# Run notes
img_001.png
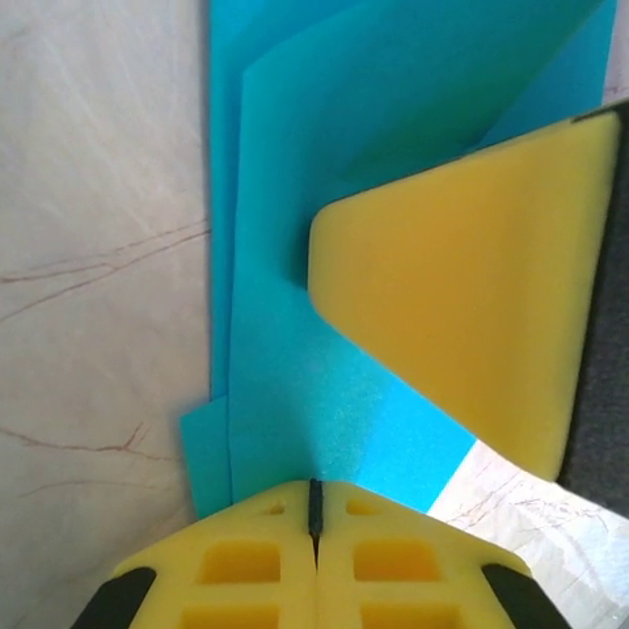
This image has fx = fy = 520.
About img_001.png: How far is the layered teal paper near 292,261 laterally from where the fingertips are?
left: 0.3 cm
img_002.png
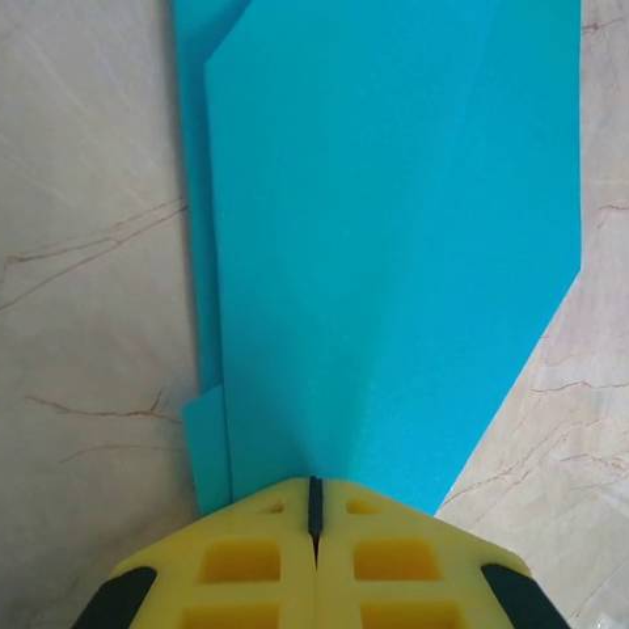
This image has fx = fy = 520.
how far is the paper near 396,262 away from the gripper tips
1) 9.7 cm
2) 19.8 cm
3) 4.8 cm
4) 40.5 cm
3) 4.8 cm
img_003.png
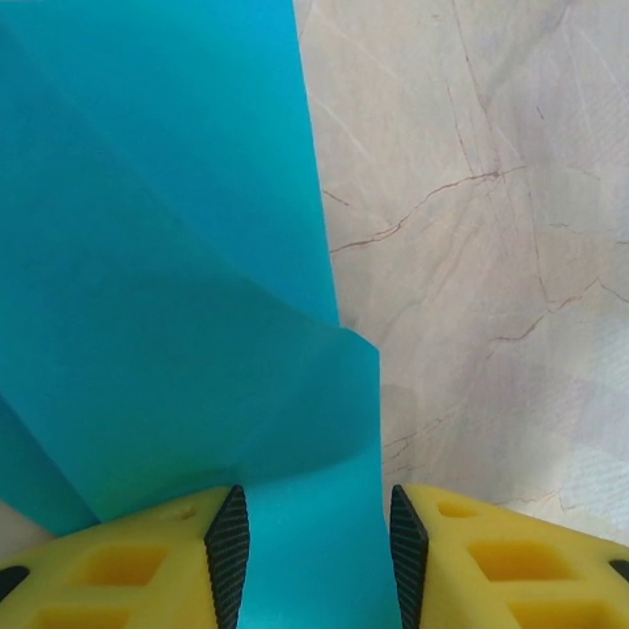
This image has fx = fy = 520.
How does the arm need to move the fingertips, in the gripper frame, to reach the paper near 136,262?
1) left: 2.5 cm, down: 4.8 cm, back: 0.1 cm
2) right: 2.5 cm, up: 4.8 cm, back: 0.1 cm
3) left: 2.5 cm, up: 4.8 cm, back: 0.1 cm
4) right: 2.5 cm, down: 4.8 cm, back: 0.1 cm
3) left: 2.5 cm, up: 4.8 cm, back: 0.1 cm
